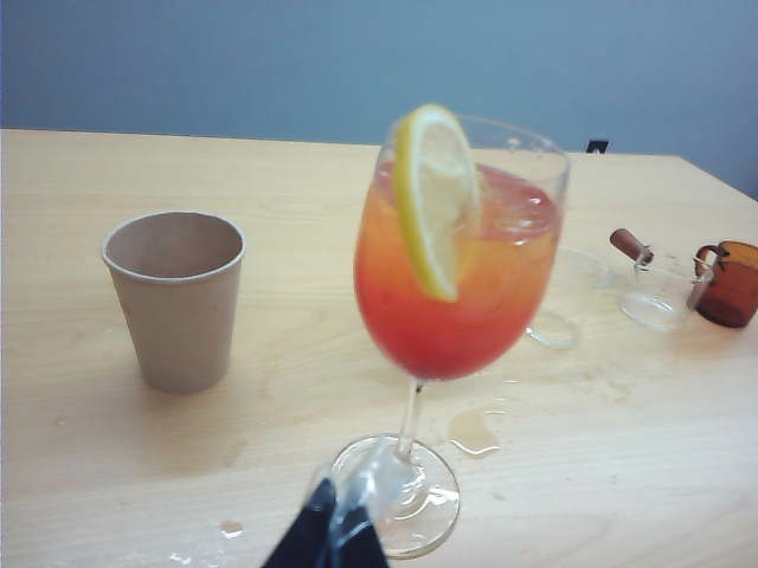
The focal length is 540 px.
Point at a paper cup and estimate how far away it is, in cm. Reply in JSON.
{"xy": [178, 296], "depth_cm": 28.1}
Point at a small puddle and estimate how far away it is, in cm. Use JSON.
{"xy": [474, 428], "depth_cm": 34.4}
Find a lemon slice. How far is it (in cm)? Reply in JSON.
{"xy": [432, 201], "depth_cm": 16.2}
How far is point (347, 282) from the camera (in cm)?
46.1
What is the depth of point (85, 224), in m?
0.48
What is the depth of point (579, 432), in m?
0.35
